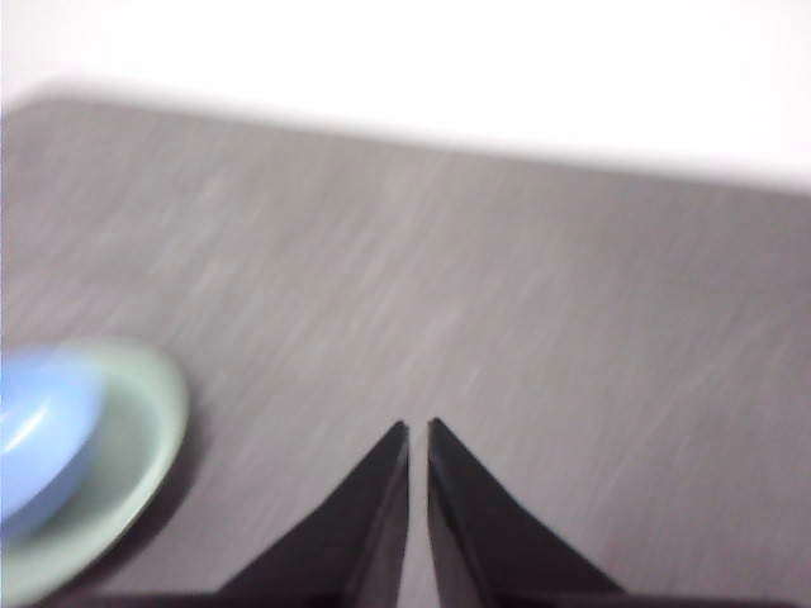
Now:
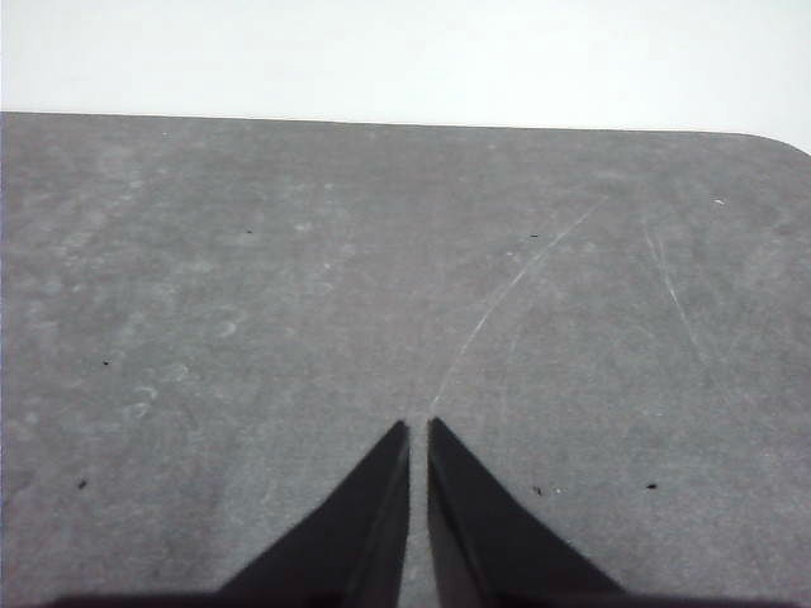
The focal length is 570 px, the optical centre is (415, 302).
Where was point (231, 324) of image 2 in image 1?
[469, 378]
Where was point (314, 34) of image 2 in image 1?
[559, 93]
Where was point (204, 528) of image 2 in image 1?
hidden
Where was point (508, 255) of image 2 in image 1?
[698, 348]
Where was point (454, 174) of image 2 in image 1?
[664, 242]
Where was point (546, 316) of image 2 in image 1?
[718, 420]
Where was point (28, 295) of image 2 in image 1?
[340, 327]
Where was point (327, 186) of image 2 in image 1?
[548, 245]
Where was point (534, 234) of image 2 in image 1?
[727, 328]
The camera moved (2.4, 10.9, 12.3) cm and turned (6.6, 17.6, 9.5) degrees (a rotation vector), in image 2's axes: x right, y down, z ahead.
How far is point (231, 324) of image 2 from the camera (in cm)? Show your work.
Same point in image 1: (469, 378)
Lens distortion: small
Corrected for the turn = (469, 378) rotated by (-6.6, -17.6, -9.5) degrees = (310, 453)
Disparity in y = 453 - 324 = 129 px
Pixels from centre = 453 - 302 = 151 px
Depth = (focal length * move down - pixels from centre * move ahead) / disparity = (570 * 10.9 - 151 * 12.3) / 129 = (6213 - 1857.3) / 129 = 4355.7 / 129 = 33.8 cm
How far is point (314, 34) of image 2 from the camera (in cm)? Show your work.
Same point in image 1: (559, 93)
Lens distortion: small
Corrected for the turn = (559, 93) rotated by (-6.6, -17.6, -9.5) degrees = (351, 163)
Disparity in y = 163 - 34 = 129 px
Pixels from centre = 163 - 302 = -139 px
Depth = (focal length * move down - pixels from centre * move ahead) / disparity = (570 * 10.9 - (-139) * 12.3) / 129 = (6213 - (-1709.7)) / 129 = 7922.7 / 129 = 61.4 cm
